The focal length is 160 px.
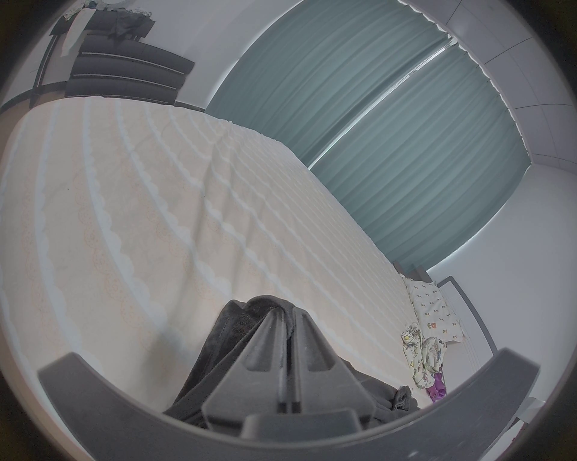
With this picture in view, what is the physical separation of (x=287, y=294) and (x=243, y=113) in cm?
197.3

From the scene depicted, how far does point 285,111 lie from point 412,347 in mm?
1979

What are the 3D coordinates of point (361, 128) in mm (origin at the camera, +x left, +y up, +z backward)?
(-680, 947, -1204)

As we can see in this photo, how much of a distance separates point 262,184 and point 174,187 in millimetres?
254

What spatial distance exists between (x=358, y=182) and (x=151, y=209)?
1.583 m

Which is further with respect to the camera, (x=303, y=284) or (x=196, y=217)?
(x=303, y=284)

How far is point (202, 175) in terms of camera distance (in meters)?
0.263

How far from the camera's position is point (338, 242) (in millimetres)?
570

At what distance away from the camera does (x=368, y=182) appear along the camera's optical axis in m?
1.378

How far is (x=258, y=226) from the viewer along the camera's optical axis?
30.0 centimetres

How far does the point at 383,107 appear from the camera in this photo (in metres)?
1.050

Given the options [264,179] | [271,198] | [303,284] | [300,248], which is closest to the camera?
[303,284]

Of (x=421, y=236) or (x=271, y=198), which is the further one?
(x=421, y=236)

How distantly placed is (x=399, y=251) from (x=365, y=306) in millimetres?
1534

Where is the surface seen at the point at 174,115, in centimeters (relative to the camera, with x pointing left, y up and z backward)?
(32.0, 32.8, -31.6)

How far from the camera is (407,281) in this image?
1.203 m

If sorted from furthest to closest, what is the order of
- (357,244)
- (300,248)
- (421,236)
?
(421,236), (357,244), (300,248)

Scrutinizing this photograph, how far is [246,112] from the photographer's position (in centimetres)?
147.7

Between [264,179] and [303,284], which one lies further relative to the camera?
[264,179]

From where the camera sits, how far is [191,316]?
0.127m

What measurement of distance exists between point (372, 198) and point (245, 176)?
1.412 m

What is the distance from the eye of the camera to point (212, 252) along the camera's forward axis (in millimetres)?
192

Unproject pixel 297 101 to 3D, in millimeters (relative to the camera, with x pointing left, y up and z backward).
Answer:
(-91, 1294, -1280)
